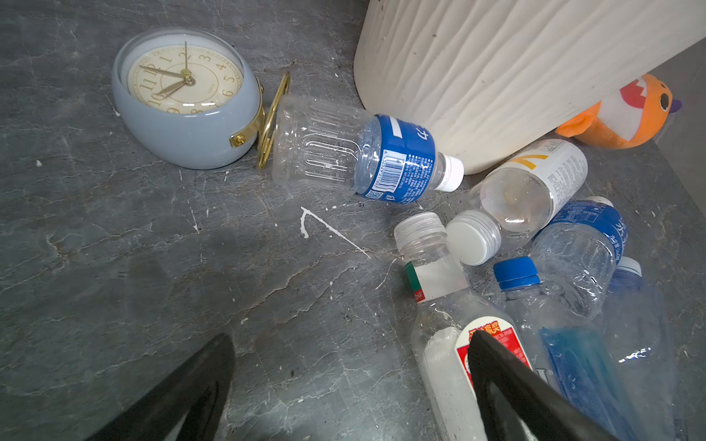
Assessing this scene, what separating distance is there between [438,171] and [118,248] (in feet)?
0.751

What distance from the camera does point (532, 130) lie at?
0.699 feet

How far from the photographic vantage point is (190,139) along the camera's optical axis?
6.12 inches

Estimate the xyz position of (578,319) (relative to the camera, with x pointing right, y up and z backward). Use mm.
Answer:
(172, -79, -188)

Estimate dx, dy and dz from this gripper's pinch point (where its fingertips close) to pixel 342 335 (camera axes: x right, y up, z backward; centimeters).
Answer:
(-0.7, -3.5, -8.4)

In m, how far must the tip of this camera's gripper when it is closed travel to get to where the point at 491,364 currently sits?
0.048

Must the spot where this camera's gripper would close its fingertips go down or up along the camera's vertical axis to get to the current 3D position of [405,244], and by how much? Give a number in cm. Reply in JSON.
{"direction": "up", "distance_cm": 2.5}

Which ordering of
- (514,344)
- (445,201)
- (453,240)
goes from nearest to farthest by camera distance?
(514,344)
(453,240)
(445,201)

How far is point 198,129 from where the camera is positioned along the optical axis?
153mm

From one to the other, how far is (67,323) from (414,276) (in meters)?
0.210

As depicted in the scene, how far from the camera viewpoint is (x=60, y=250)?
145 millimetres

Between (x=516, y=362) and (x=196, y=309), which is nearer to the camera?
(x=516, y=362)

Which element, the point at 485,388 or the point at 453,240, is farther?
the point at 453,240

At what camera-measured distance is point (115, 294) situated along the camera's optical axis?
0.146 metres

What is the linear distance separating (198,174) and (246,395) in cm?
14.5

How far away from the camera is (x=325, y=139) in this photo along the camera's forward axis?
16.5 cm

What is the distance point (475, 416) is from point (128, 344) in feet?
0.646

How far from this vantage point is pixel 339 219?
21.1cm

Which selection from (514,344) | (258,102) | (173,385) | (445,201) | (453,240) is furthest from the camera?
(445,201)

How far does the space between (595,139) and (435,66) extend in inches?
13.80

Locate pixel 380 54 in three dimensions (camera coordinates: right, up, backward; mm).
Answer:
(25, 131, -222)

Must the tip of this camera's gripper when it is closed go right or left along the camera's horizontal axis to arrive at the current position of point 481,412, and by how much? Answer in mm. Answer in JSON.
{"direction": "right", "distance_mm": 47}

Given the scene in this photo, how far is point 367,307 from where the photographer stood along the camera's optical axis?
7.55 inches

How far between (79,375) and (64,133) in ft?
0.477

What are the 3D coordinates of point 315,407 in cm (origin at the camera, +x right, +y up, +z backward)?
(-2.4, -11.8, -15.7)

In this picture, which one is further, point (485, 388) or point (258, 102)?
point (258, 102)

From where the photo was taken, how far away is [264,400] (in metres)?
0.150
